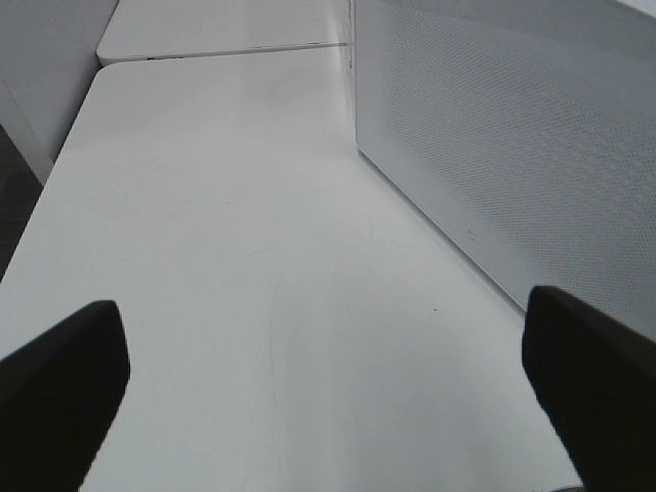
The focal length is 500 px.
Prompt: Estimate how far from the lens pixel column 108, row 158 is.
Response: Around 56.6 centimeters.

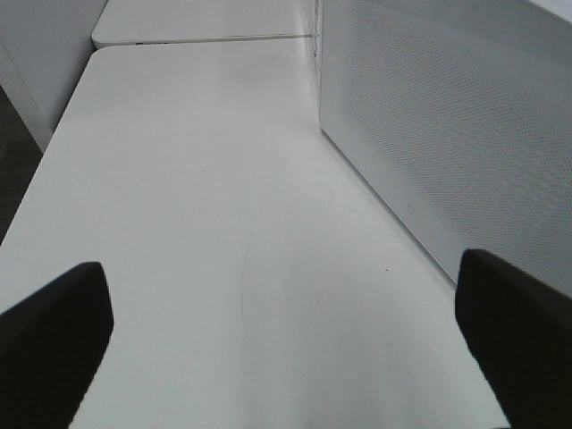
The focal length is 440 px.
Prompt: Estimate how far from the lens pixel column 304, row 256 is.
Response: Around 43.8 centimeters.

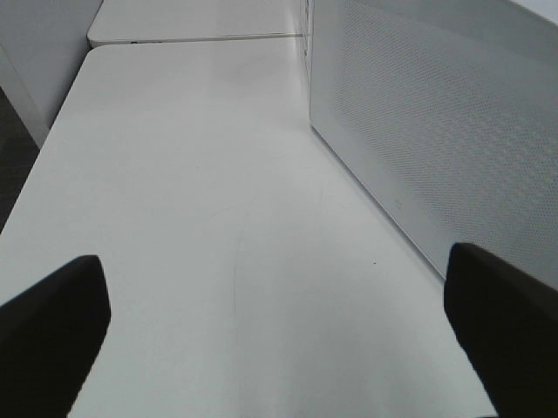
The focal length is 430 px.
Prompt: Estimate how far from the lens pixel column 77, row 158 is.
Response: Around 53.9 centimeters.

